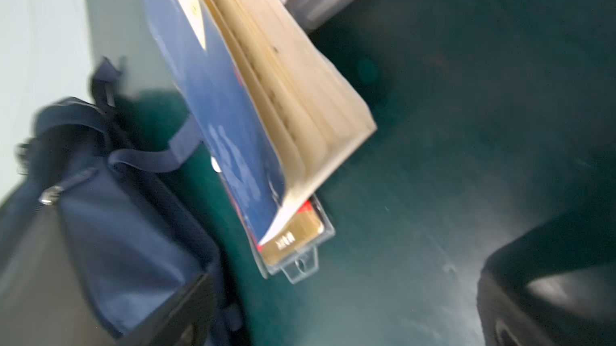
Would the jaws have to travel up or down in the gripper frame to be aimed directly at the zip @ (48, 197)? In the gripper frame, the vertical direction toward the zip @ (48, 197) is down.
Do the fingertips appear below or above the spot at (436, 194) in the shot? The fingertips appear below the spot at (436, 194) in the shot.
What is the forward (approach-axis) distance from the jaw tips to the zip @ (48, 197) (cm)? Measured along the approach axis, the fingertips are short of the zip @ (48, 197) by 14.0cm.
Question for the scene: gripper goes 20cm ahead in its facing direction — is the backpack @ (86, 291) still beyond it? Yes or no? No
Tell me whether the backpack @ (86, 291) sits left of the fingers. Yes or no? Yes
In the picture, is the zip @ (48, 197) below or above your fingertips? The zip @ (48, 197) appears above the fingertips in the picture.
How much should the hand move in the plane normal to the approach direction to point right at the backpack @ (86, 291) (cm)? The alignment correction needed for the backpack @ (86, 291) in the gripper frame is 20.6cm to the left and 11.8cm down.
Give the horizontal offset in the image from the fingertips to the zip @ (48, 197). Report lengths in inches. Seen from the wrist camera, the zip @ (48, 197) is offset from the fingertips by 10.6in to the left.
